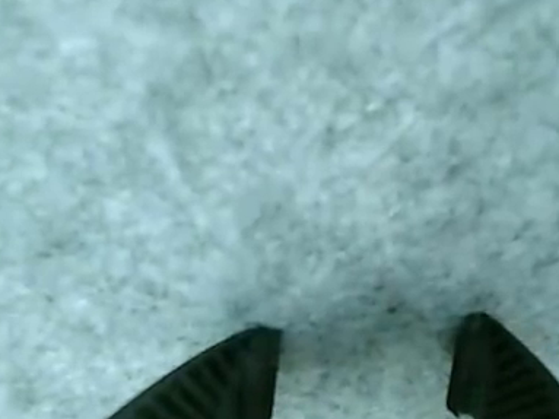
Question: What's the range from the camera to pixel (152, 95)? Answer in a sentence.
Answer: Pixel (152, 95) sits 8.2 centimeters from the camera.

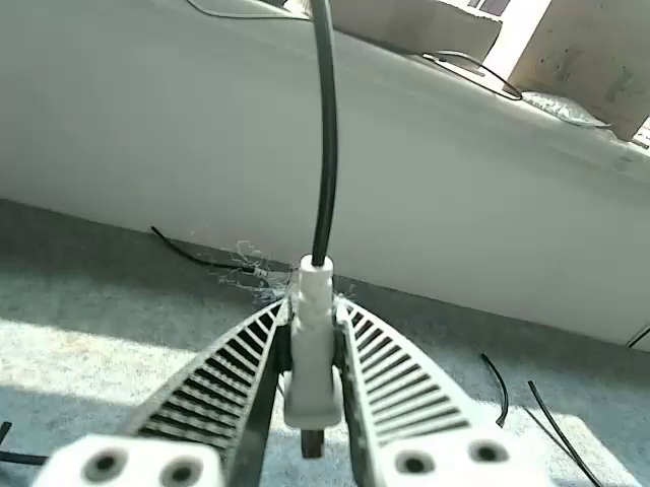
Question: What's the range from the camera to pixel (128, 95)? Answer in a sentence.
Answer: Pixel (128, 95) sits 42.6 centimeters from the camera.

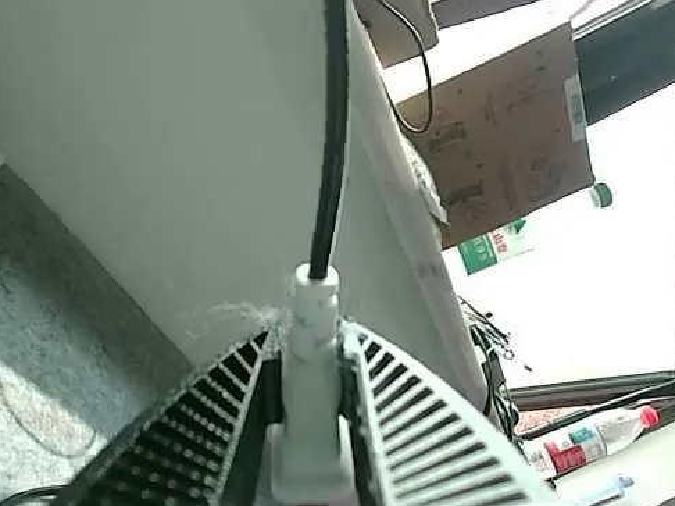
Question: What's the range from the camera to the white two-prong plug at (306, 438)? Answer in a sentence.
Answer: The white two-prong plug at (306, 438) sits 12.3 centimeters from the camera.

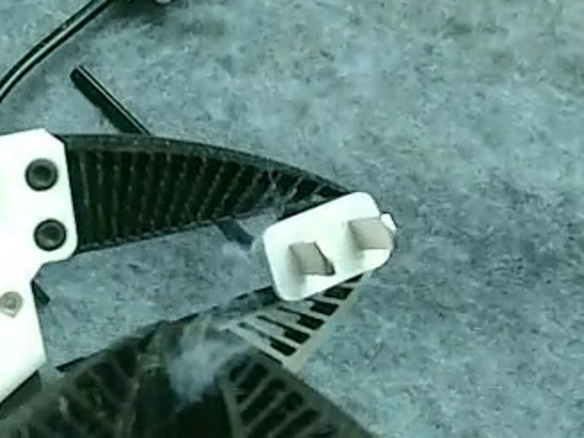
Question: What's the range from the camera to pixel (300, 114)? Answer in a sentence.
Answer: Pixel (300, 114) sits 27.8 centimeters from the camera.

